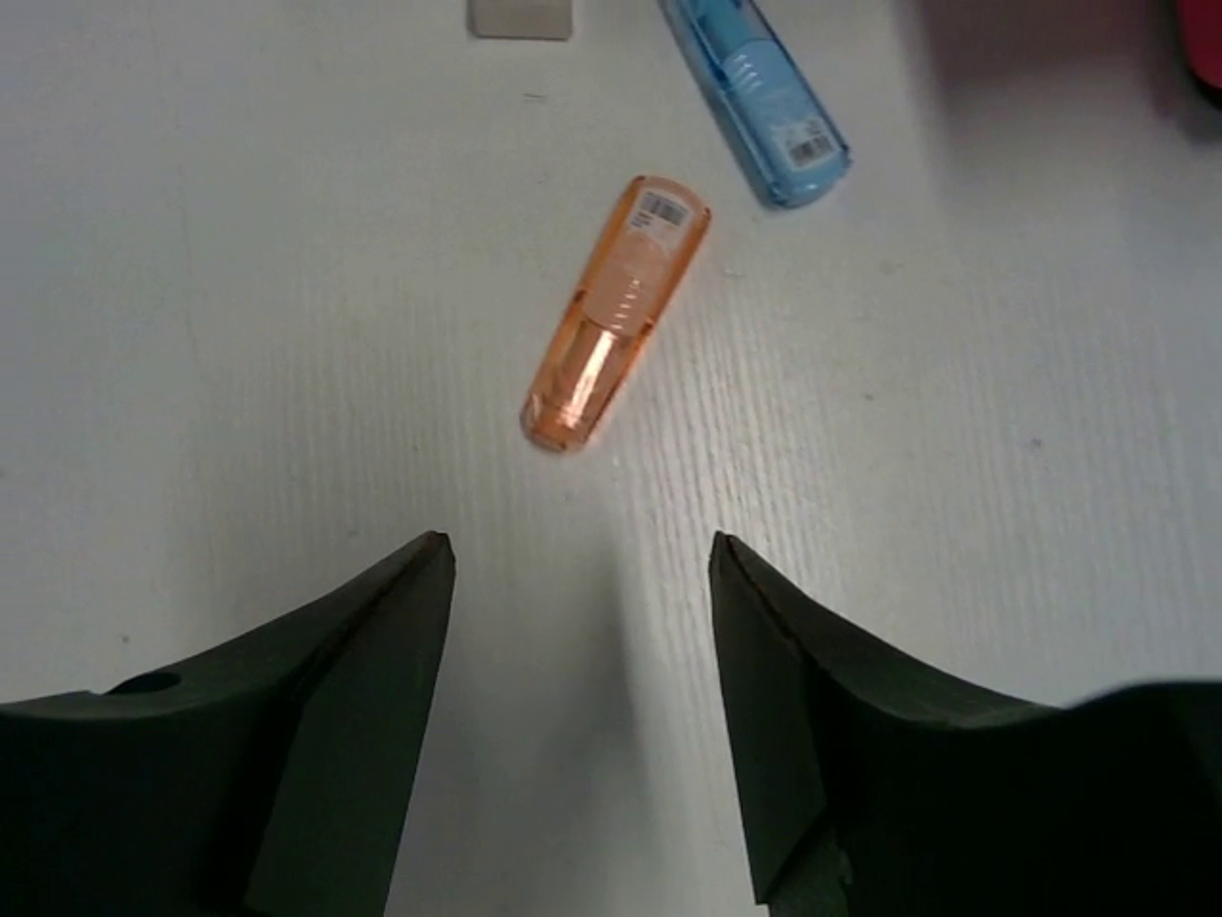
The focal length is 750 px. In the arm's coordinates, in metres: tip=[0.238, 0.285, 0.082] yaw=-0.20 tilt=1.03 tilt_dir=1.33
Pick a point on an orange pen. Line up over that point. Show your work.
Orange pen: at (652, 237)
Going straight down, the gripper lands at: (575, 560)
Error right in the image ≈ 0.021 m
Error up in the image ≈ 0.093 m
Image right, in the arm's axes = (cos(yaw), sin(yaw)) = (cos(-0.20), sin(-0.20)) = (0.980, -0.199)
Image up, in the arm's axes = (-sin(yaw), cos(yaw)) = (0.199, 0.980)
Move = error right × image right + error up × image up = 0.021 × (0.980, -0.199) + 0.093 × (0.199, 0.980) = (0.039, 0.087) m
New position = tip + move = (0.238, 0.285) + (0.039, 0.087) = (0.277, 0.372) m
Length of the move = √(0.039² + 0.087²) = 0.095 m
Lined up already (within 0.02 m)? 0.095 ≥ 0.02, so no
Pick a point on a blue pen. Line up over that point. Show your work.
Blue pen: at (791, 151)
Going straight down, the gripper lands at: (575, 560)
Error right in the image ≈ 0.062 m
Error up in the image ≈ 0.121 m
Image right, in the arm's axes = (cos(yaw), sin(yaw)) = (cos(-0.20), sin(-0.20)) = (0.980, -0.199)
Image up, in the arm's axes = (-sin(yaw), cos(yaw)) = (0.199, 0.980)
Move = error right × image right + error up × image up = 0.062 × (0.980, -0.199) + 0.121 × (0.199, 0.980) = (0.085, 0.106) m
New position = tip + move = (0.238, 0.285) + (0.085, 0.106) = (0.323, 0.391) m
Length of the move = √(0.085² + 0.106²) = 0.136 m
Lined up already (within 0.02 m)? 0.136 ≥ 0.02, so no
